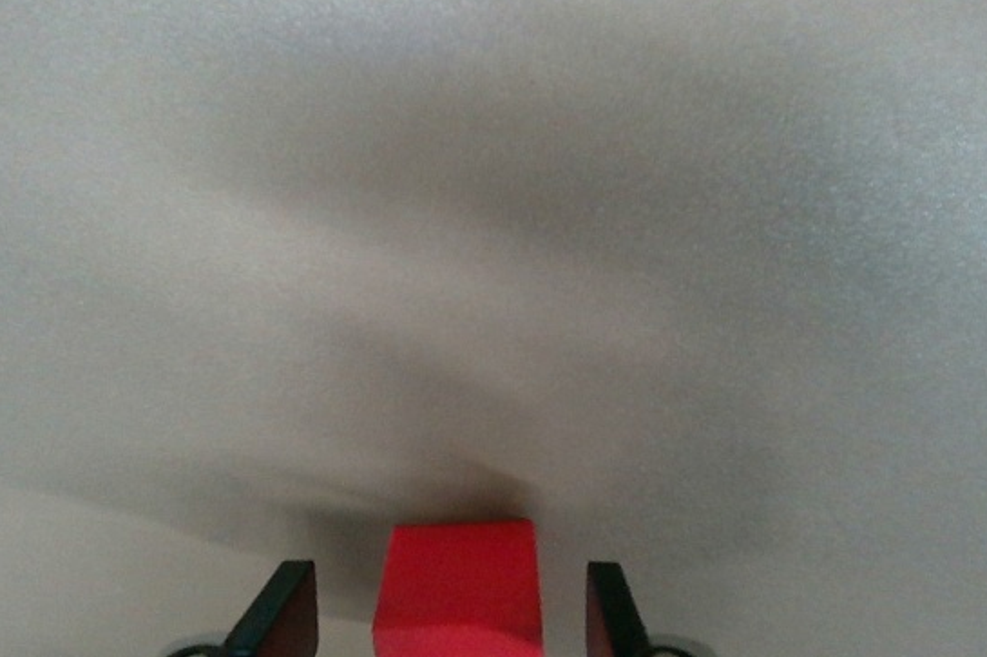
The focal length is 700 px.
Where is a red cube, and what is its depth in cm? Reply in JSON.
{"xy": [462, 628], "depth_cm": 13.9}
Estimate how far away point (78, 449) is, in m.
0.17
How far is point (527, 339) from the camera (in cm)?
15.5
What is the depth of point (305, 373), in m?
0.16
